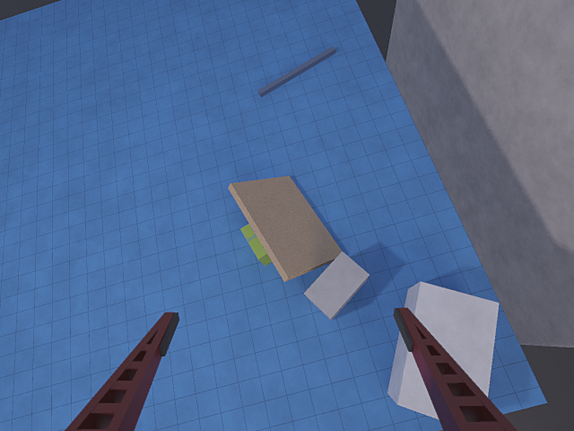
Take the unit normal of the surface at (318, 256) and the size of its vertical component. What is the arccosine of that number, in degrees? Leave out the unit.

42

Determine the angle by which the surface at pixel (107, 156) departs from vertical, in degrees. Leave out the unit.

90

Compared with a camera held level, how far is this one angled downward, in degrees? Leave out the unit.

69

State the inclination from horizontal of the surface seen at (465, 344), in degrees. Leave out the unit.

0

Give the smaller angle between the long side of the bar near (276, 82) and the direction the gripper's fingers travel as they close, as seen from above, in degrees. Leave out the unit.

30

